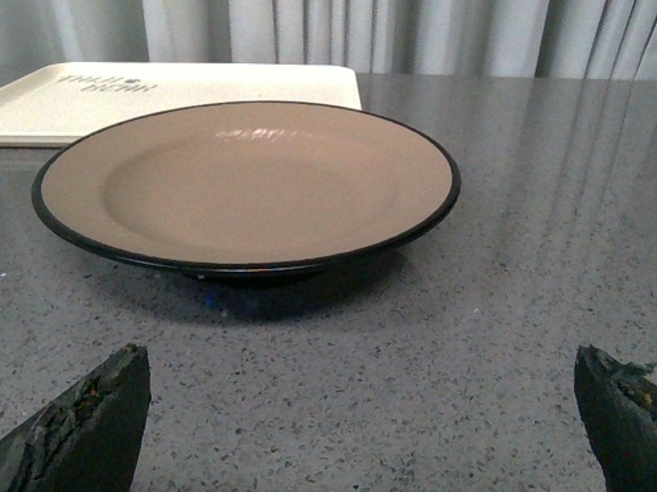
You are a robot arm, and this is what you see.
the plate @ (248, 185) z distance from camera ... 32.3 cm
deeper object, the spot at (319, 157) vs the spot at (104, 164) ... The spot at (319, 157)
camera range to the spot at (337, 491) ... 16.8 cm
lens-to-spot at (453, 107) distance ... 55.9 cm
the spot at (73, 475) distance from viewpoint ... 7.2 cm
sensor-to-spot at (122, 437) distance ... 8.6 cm
